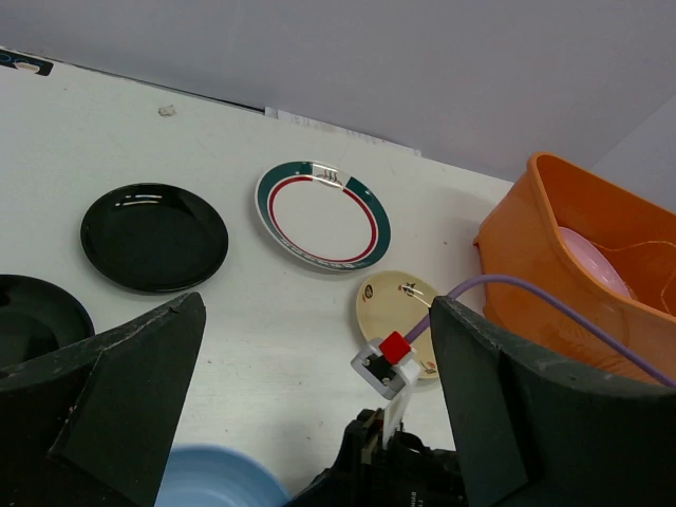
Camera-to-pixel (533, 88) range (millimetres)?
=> 760
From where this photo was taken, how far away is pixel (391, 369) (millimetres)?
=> 302
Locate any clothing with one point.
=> Not in this picture
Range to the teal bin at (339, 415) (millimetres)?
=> Teal bin not visible
